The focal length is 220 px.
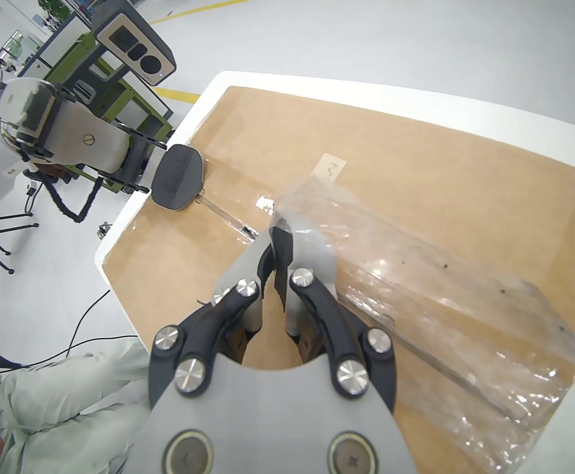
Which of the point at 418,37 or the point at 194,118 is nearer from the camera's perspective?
the point at 194,118

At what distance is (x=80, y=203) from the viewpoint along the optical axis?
71.68 inches

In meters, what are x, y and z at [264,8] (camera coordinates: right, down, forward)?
(-0.134, -2.129, 1.921)

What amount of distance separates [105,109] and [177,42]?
1.775 meters

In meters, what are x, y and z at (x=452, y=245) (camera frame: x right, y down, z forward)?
(0.090, 0.009, 0.106)

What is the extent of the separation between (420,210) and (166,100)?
2.368 m

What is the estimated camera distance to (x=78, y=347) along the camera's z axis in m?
1.228

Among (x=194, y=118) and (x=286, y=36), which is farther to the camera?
(x=286, y=36)

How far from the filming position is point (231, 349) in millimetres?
71

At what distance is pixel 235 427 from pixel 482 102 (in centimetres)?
43.9

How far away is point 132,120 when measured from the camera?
1.453 m

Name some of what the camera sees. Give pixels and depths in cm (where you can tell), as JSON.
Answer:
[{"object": "box", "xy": [427, 149], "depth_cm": 12.8}, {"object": "lifted tape", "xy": [405, 278]}]

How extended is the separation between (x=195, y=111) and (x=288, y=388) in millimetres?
617

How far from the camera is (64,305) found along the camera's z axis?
1434mm

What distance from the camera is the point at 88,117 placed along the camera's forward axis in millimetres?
149

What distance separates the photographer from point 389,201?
0.128 m

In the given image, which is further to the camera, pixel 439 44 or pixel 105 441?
pixel 439 44

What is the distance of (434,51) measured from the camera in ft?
3.449
